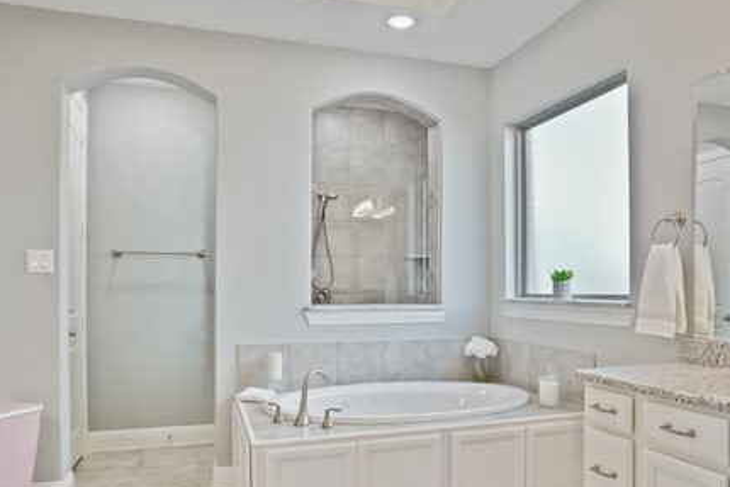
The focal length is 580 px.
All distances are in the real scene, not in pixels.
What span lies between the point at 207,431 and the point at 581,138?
10.5 ft

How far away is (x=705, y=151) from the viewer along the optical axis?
84.0 inches

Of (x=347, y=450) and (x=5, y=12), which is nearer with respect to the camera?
(x=347, y=450)

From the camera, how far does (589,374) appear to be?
1.94 metres

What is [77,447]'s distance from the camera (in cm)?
367

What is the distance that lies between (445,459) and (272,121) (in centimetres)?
211

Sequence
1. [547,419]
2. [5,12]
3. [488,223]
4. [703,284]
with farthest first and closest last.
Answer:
1. [488,223]
2. [5,12]
3. [547,419]
4. [703,284]

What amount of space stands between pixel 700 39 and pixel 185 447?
12.7ft

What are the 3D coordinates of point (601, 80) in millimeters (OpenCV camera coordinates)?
(1166, -796, 2825)

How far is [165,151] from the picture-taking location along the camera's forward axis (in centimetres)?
426

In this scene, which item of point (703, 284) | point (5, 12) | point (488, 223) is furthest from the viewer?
point (488, 223)

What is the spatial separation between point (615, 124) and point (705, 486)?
191cm

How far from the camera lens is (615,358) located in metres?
2.57

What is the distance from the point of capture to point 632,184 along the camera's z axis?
2536 millimetres

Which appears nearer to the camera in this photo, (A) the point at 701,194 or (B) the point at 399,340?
(A) the point at 701,194

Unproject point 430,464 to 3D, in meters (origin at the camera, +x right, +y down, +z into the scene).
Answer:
(0.28, 0.95, 2.41)

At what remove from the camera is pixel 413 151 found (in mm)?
3890

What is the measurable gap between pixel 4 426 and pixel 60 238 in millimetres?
944

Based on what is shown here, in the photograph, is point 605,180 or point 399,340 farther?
point 399,340

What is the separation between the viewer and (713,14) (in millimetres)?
2123

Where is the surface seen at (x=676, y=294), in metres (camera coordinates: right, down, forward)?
(1.21, 0.20, 2.15)

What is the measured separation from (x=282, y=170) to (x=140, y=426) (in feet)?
7.05

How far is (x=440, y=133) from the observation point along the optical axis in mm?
3768
